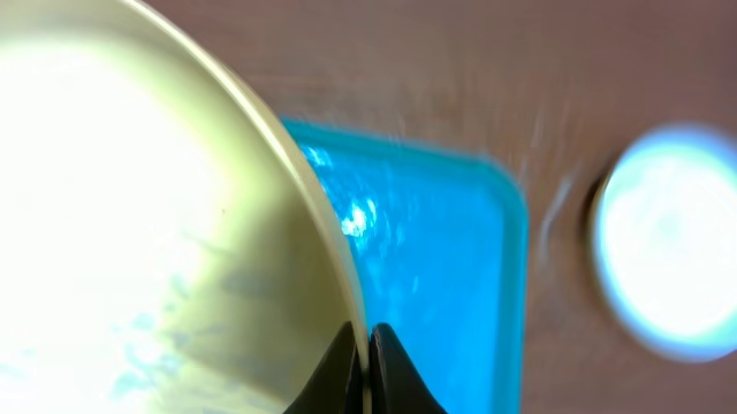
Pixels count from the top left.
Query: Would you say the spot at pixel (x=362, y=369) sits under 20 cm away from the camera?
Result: yes
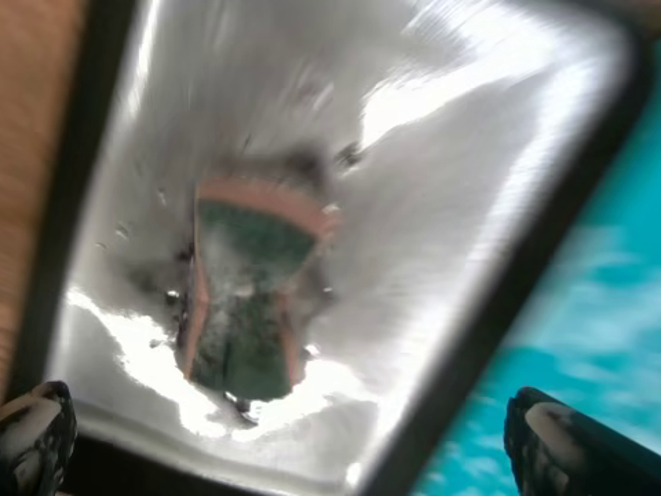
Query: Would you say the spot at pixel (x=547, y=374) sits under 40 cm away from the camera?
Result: yes
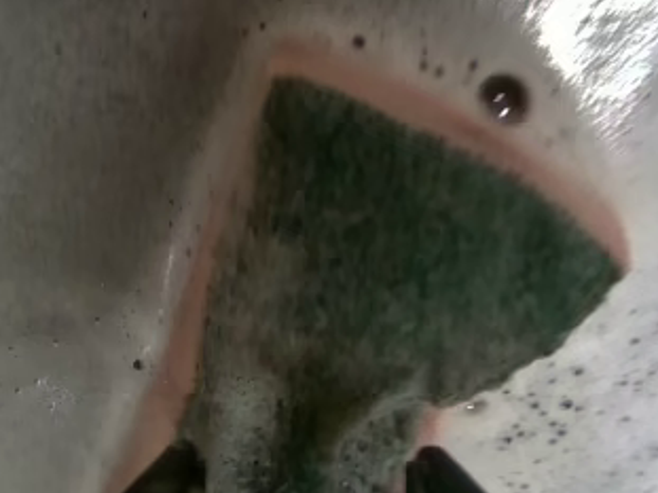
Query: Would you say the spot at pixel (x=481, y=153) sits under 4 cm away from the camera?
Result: no
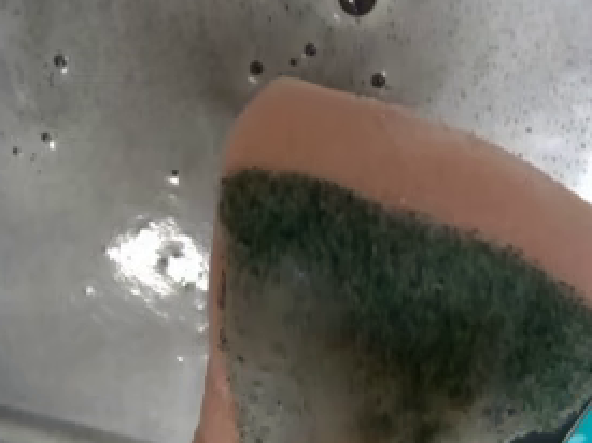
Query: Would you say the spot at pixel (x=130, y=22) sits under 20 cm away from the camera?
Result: yes
